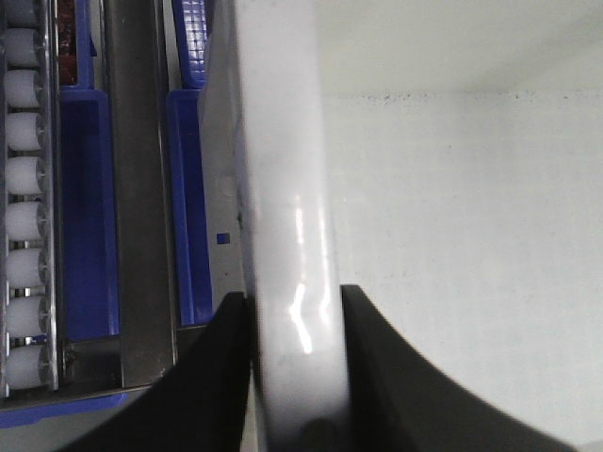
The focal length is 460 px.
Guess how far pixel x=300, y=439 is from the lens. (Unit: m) 0.091
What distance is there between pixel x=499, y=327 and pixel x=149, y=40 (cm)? 33.1
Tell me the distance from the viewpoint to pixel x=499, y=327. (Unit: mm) 322
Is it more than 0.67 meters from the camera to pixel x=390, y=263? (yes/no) No.
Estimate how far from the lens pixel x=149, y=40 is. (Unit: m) 0.363
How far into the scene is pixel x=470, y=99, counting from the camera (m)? 0.339
